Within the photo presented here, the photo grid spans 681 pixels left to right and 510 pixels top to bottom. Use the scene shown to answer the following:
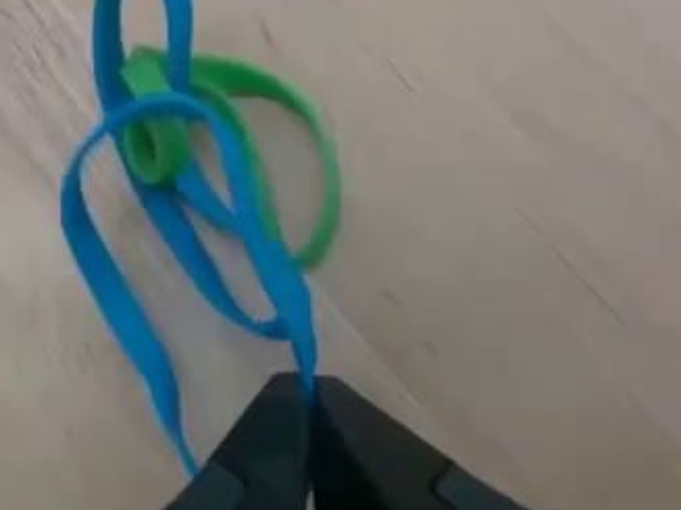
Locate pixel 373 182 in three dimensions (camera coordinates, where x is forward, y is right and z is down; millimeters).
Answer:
(129, 6, -13)

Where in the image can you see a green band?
[275,148]

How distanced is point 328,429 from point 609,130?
8.0cm

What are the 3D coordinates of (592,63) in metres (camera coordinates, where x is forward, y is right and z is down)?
(0.133, 0.046, -0.035)

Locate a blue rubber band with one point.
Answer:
(171, 227)

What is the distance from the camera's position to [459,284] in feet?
0.411

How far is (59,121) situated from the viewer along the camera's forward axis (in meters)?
0.131

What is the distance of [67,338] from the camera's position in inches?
4.83

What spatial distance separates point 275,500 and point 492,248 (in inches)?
2.94

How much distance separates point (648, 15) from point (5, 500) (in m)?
0.150

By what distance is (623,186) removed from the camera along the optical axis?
5.08 inches

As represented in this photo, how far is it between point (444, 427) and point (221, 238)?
0.173ft

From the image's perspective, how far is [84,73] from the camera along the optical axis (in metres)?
0.132

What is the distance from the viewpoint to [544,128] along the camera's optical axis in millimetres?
131

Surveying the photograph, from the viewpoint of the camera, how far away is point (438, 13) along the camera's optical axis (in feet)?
0.443

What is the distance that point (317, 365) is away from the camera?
122 mm
